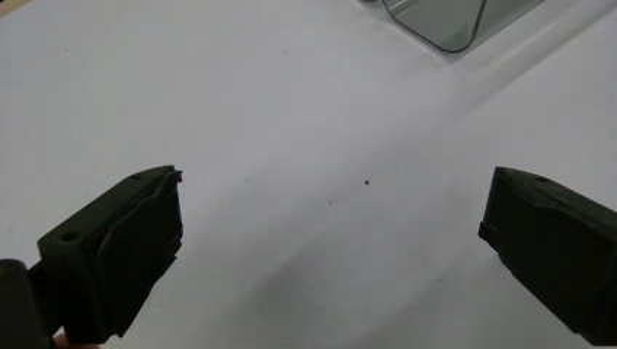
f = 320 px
[INFO] the point at x=179, y=156 depth value: 16.1 cm
[INFO] the point at x=460, y=278 distance from lens: 10.9 cm
[INFO] camera depth of the point at x=208, y=74: 18.5 cm
[INFO] d_depth(the point at x=127, y=55, the point at x=153, y=127): 3.6 cm
[INFO] more distant: the point at x=136, y=183 or the point at x=64, y=76: the point at x=64, y=76
